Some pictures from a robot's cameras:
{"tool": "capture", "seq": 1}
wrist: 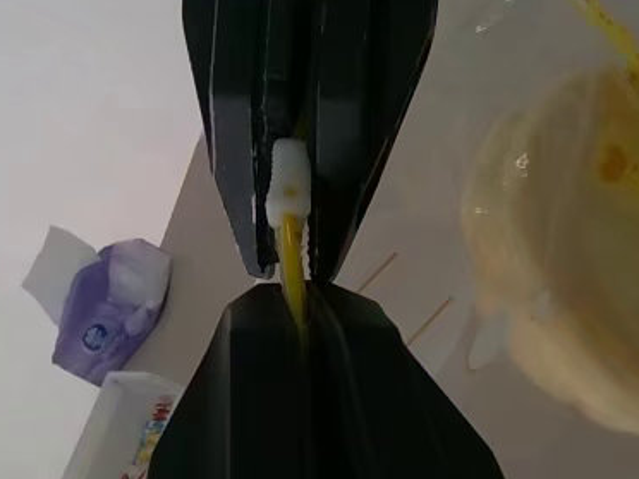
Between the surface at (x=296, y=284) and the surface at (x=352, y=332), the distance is 12 mm.
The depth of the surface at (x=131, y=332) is 657 mm.
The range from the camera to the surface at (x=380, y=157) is 95 mm.
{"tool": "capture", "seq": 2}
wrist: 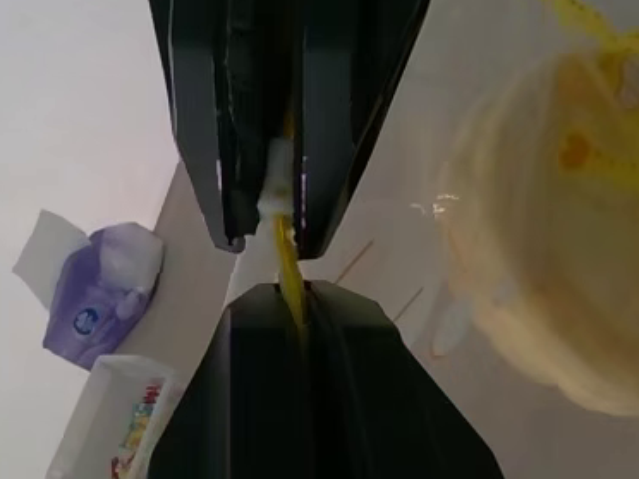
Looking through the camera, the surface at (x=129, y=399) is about 535 mm away.
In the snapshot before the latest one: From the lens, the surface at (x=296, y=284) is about 84 mm away.
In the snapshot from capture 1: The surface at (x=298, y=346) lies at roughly 74 mm from the camera.
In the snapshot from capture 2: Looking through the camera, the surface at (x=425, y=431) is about 67 mm away.
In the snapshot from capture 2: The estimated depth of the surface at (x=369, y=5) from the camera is 79 mm.
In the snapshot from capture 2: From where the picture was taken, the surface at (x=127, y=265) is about 655 mm away.
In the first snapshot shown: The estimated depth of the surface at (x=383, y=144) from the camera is 92 mm.
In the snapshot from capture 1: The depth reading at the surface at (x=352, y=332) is 75 mm.
